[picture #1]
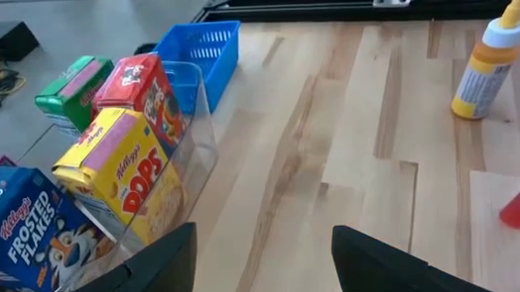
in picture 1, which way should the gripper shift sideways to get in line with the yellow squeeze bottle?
right
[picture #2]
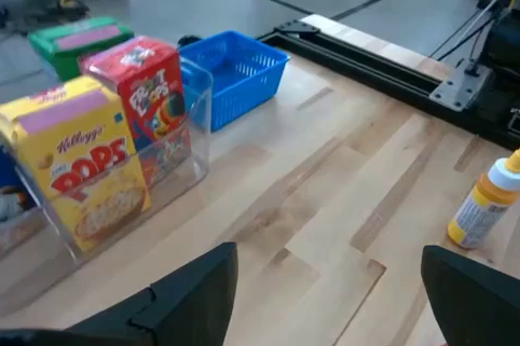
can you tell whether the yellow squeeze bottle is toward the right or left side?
right
